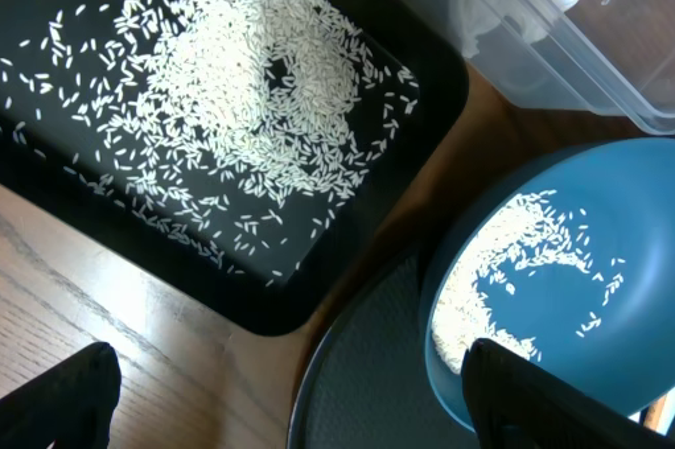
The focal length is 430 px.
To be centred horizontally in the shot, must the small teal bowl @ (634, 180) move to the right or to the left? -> Left.
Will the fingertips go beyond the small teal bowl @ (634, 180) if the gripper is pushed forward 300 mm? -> Yes.
